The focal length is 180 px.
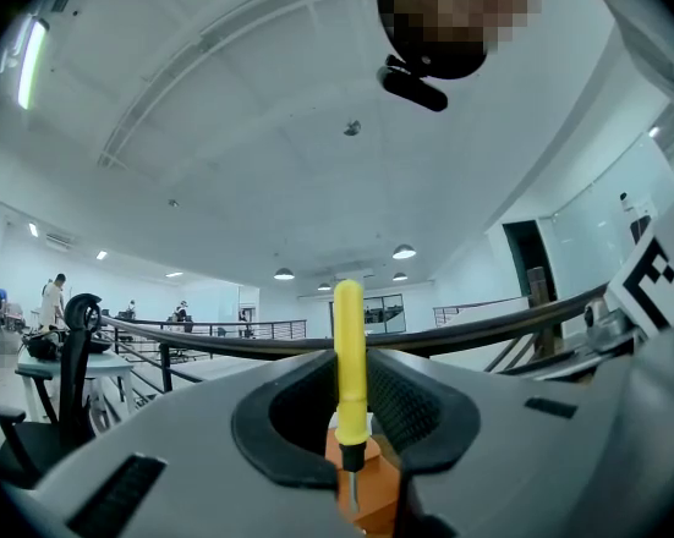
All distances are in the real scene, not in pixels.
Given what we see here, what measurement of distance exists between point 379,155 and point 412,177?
2.690ft

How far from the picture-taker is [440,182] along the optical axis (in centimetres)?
295.9

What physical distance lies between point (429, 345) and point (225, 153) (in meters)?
3.12

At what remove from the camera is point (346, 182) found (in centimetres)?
302.7

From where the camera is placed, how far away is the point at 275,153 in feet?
7.61

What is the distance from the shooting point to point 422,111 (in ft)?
5.64

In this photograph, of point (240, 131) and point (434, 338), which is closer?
point (434, 338)

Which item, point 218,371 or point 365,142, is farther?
point 218,371

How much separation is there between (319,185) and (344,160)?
0.67m

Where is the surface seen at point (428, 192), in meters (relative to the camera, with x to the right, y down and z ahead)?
(1.826, -1.541, 3.256)

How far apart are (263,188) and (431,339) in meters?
3.38

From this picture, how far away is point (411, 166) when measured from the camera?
265.5 cm

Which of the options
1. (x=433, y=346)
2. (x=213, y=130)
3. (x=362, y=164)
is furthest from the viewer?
(x=362, y=164)

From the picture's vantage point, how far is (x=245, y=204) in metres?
3.33

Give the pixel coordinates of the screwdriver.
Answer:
(350, 360)

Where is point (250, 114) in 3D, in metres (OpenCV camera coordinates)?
(-1.054, -1.808, 1.676)

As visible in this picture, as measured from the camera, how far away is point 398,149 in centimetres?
234.7

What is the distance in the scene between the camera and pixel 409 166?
265.5 centimetres

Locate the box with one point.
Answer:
(376,499)
